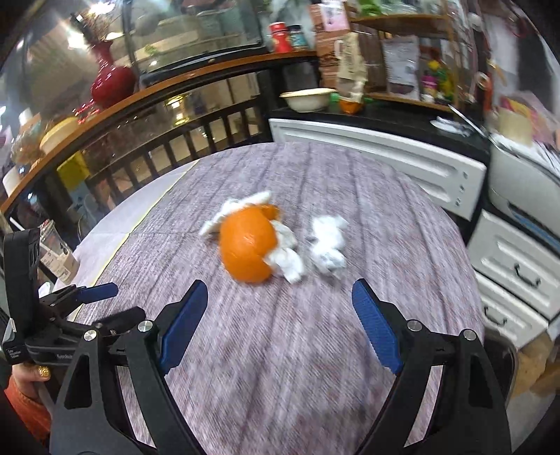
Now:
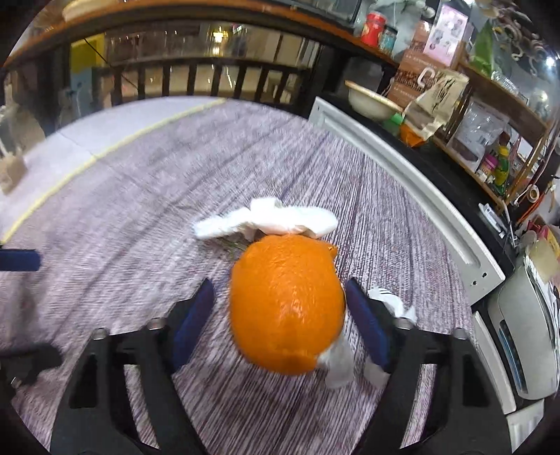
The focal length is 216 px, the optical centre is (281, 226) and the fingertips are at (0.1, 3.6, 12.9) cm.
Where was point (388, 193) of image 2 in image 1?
[332, 159]
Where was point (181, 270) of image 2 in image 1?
[200, 259]
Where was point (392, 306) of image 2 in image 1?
[322, 221]
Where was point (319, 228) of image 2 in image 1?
[257, 200]
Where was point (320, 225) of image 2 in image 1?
[258, 198]
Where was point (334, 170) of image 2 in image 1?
[284, 166]
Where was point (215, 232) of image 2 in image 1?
[207, 229]
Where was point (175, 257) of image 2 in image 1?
[195, 254]
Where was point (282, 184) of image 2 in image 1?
[249, 193]
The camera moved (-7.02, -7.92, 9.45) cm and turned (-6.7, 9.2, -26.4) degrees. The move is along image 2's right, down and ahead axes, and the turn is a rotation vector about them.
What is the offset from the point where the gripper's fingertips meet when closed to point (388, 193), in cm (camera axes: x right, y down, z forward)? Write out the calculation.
Match in image 1: (332, 159)
Lens distortion: too large to triangulate
Estimated depth: about 30.3 cm
Right of the camera: about 16.7 cm
Down from the camera: about -5.2 cm
From the fingertips = (right, down, depth) - fingertips = (16.7, -5.2, 30.3) - (0.1, 3.6, 12.9) = (16.6, -8.8, 17.4) cm
Is that point where the fingertips would close? no
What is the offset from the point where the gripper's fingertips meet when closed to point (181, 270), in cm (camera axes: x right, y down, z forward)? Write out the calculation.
Match in image 1: (200, 259)
Lens distortion: small
With the camera's turn undone = (200, 259) rotated by (6.7, -9.2, 26.4) degrees = (158, 185)
Shift in y = 185 - 270 = -85 px
Pixels from centre = 185 - 226 = -41 px
Depth = (focal length * move down - pixels from centre * move ahead) / shift = (216 * (-7.92) - (-41) * 9.45) / (-85) = (-1710.72 - (-387.45)) / (-85) = -1323.27 / (-85) = 15.6 cm
Right of the camera: about -7.9 cm
Down from the camera: about 3.5 cm
From the fingertips = (right, down, depth) - fingertips = (-7.9, 3.5, 15.6) - (0.1, 3.6, 12.9) = (-8.0, -0.1, 2.7) cm
Is that point where the fingertips would close? no
